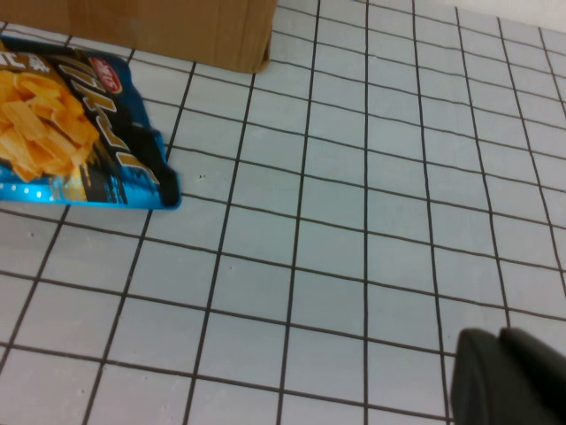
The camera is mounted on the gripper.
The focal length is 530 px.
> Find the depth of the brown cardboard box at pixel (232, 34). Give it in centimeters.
Its depth is about 40.3 centimeters.
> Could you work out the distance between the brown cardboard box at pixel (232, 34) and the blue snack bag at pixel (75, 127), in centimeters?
Somewhere around 14.6 centimeters.
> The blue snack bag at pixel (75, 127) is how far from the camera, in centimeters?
Somewhere near 31.9 centimeters.
